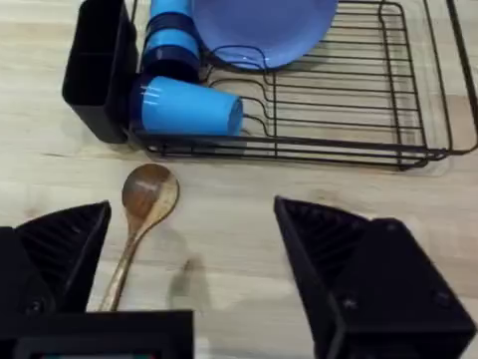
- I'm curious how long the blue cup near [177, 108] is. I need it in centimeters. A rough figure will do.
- About 13 centimetres.
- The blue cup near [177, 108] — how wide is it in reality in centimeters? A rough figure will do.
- About 6 centimetres.
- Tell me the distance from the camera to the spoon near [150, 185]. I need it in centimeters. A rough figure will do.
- About 46 centimetres.
